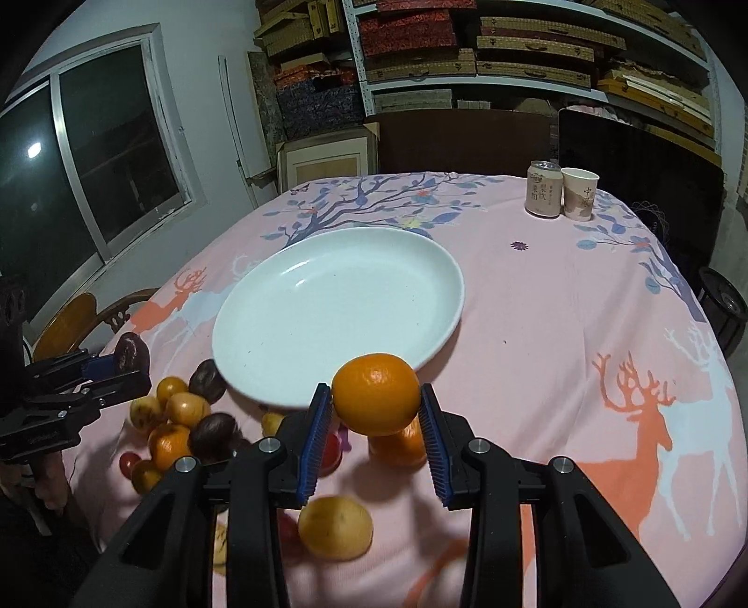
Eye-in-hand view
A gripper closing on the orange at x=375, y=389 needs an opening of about 35 mm.
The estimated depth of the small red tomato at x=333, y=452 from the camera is 174 mm.
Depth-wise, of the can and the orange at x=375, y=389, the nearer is the orange.
